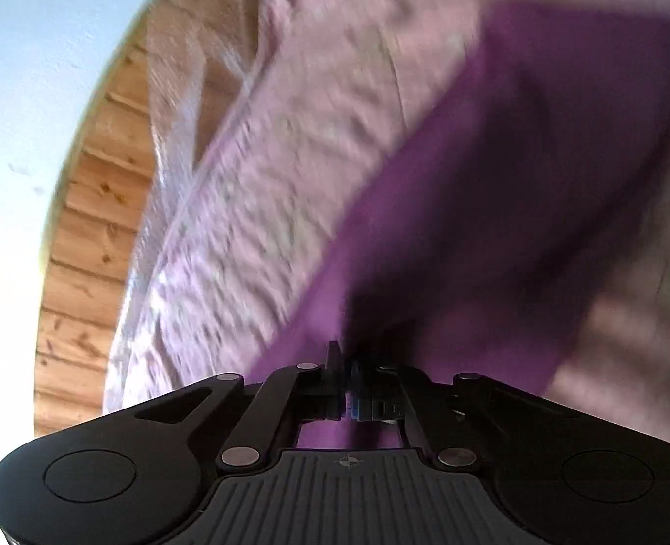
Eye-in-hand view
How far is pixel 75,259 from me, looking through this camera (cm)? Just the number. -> 46
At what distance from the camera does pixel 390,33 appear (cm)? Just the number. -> 28
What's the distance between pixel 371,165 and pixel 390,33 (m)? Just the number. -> 0.15
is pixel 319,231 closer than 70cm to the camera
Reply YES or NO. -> YES
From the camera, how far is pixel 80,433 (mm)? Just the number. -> 57
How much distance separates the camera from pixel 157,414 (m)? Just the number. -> 0.07
